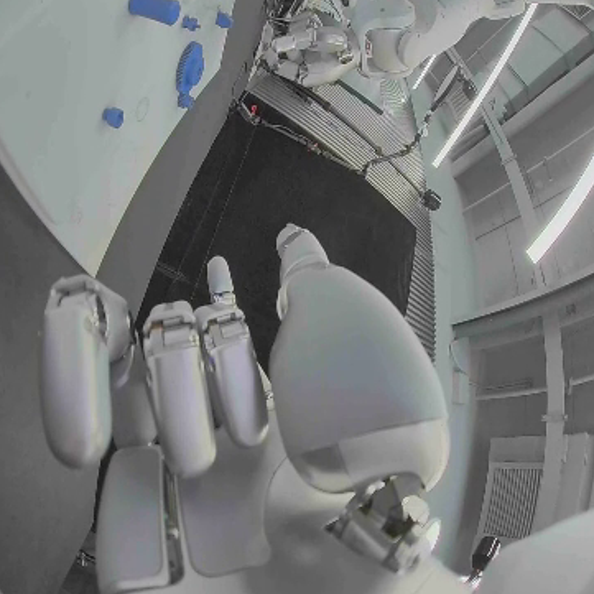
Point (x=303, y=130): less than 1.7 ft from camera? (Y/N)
N.
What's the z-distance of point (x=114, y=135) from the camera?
Roughly 0.5 ft.
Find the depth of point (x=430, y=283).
Roughly 5.4 ft.
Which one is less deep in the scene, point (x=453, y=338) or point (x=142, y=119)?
Point (x=142, y=119).
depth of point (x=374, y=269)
Roughly 4.2 ft.
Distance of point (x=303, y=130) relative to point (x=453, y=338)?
Roughly 6.6 ft.
